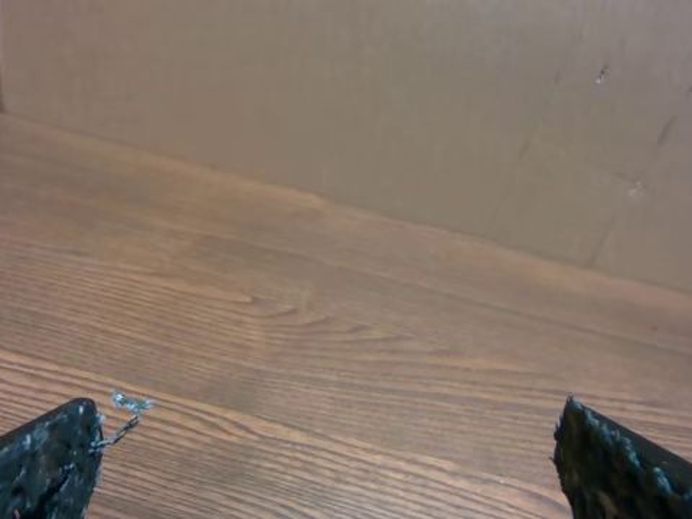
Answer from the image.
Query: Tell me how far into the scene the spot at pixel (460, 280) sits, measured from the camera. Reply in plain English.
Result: Its depth is about 51.9 cm.
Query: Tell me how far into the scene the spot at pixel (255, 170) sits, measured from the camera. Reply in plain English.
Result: Its depth is about 62.2 cm.
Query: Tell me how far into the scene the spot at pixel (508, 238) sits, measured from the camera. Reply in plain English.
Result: Its depth is about 63.2 cm.
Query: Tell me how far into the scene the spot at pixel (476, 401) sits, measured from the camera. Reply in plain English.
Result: Its depth is about 35.9 cm.
